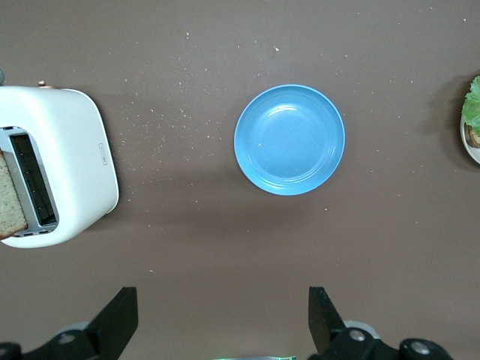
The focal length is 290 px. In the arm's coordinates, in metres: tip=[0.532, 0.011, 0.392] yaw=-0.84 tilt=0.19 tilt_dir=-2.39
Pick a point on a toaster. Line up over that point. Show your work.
Toaster: at (54, 142)
Spot straight below the gripper: (235, 158)
Offset right in the picture ≈ -0.237 m
Offset up in the picture ≈ 0.056 m
Picture right, in the arm's axes = (cos(yaw), sin(yaw)) = (cos(-0.84), sin(-0.84)) = (0.667, -0.745)
Picture up, in the arm's axes = (-sin(yaw), cos(yaw)) = (0.745, 0.667)
Move = offset right × picture right + offset up × picture up = -0.237 × (0.667, -0.745) + 0.056 × (0.745, 0.667) = (-0.116, 0.214) m
Goal = tip + move = (0.532, 0.011) + (-0.116, 0.214) = (0.416, 0.225) m
Distance to move = √((-0.116)² + 0.214²) = 0.243 m
Lined up before moving (within 0.02 m)? 0.243 ≥ 0.02, so no
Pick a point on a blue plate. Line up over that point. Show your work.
Blue plate: at (289, 131)
Spot straight below the gripper: (235, 158)
Offset right in the picture ≈ 0.098 m
Offset up in the picture ≈ 0.049 m
Picture right, in the arm's axes = (cos(yaw), sin(yaw)) = (cos(-0.84), sin(-0.84)) = (0.667, -0.745)
Picture up, in the arm's axes = (-sin(yaw), cos(yaw)) = (0.745, 0.667)
Move = offset right × picture right + offset up × picture up = 0.098 × (0.667, -0.745) + 0.049 × (0.745, 0.667) = (0.102, -0.040) m
Goal = tip + move = (0.532, 0.011) + (0.102, -0.040) = (0.634, -0.029) m
Distance to move = √(0.102² + (-0.040)²) = 0.110 m
Lined up before moving (within 0.02 m)? 0.110 ≥ 0.02, so no
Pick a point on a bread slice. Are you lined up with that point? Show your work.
Bread slice: at (12, 217)
Spot straight below the gripper: (235, 158)
Offset right in the picture ≈ -0.294 m
Offset up in the picture ≈ -0.039 m
Picture right, in the arm's axes = (cos(yaw), sin(yaw)) = (cos(-0.84), sin(-0.84)) = (0.667, -0.745)
Picture up, in the arm's axes = (-sin(yaw), cos(yaw)) = (0.745, 0.667)
Move = offset right × picture right + offset up × picture up = -0.294 × (0.667, -0.745) + (-0.039) × (0.745, 0.667) = (-0.225, 0.193) m
Goal = tip + move = (0.532, 0.011) + (-0.225, 0.193) = (0.307, 0.204) m
Distance to move = √((-0.225)² + 0.193²) = 0.296 m
Lined up (within 0.02 m)? 0.296 ≥ 0.02, so no
